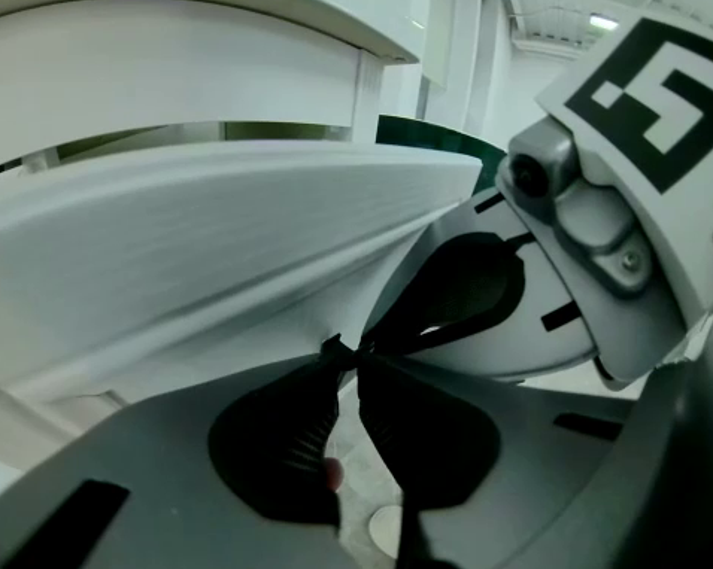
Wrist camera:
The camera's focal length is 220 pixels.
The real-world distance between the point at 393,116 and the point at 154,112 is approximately 14.7 inches.
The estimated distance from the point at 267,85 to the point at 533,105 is 156.7 inches.
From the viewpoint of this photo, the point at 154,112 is 3.2 inches away.
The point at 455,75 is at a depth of 47.8 inches.
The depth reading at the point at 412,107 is 37.1 inches.
